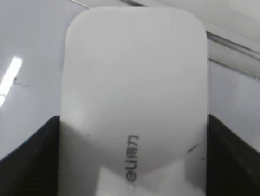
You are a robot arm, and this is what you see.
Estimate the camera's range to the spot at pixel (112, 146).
It's 0.108 metres away.
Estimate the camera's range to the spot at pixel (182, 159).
It's 0.108 metres away.
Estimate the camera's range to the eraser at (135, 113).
It's 0.107 metres away.
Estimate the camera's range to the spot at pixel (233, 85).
It's 0.139 metres away.
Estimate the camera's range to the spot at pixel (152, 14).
It's 0.108 metres away.
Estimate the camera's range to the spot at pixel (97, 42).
It's 0.109 metres away.
